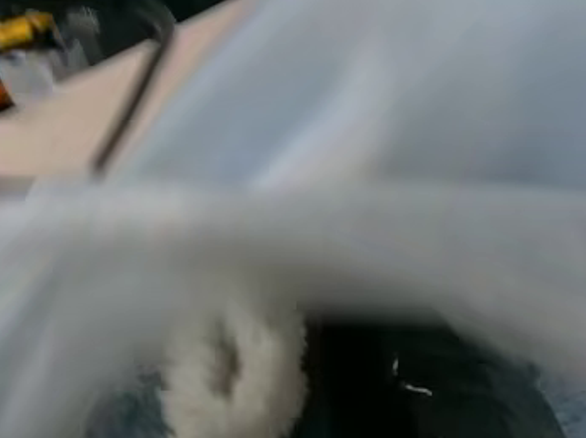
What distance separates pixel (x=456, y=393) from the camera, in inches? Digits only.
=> 2.4
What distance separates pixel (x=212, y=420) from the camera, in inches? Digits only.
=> 2.3
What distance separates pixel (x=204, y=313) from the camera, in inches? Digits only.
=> 2.3
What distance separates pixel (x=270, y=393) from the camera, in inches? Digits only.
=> 2.3
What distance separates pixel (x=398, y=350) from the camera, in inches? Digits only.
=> 2.5
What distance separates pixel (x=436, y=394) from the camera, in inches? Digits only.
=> 2.3
